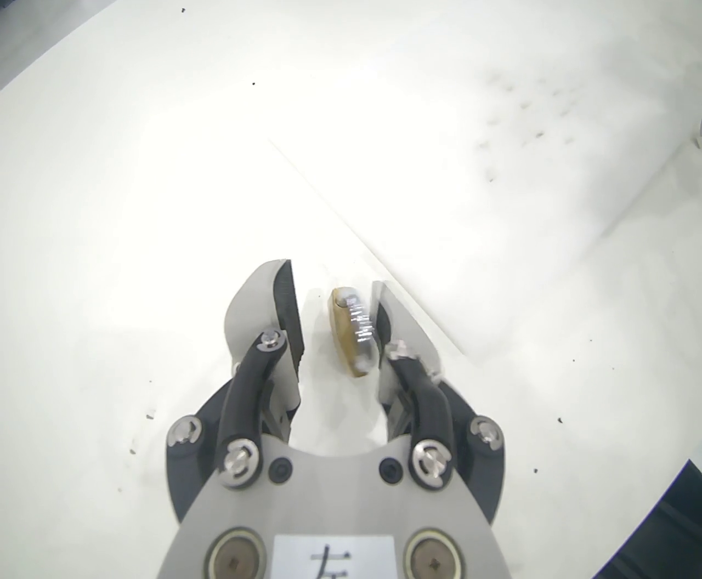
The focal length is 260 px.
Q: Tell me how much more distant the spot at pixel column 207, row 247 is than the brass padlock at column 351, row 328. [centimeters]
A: 5.6
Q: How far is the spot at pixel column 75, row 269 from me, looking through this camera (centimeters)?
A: 16.8
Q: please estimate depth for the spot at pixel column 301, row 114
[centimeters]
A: 18.1
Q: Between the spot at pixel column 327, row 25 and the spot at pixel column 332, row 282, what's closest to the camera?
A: spot at pixel column 332, row 282
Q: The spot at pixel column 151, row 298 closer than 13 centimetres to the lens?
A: no
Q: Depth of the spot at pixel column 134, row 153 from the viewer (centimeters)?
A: 17.9
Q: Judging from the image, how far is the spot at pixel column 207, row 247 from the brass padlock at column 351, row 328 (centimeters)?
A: 11.6
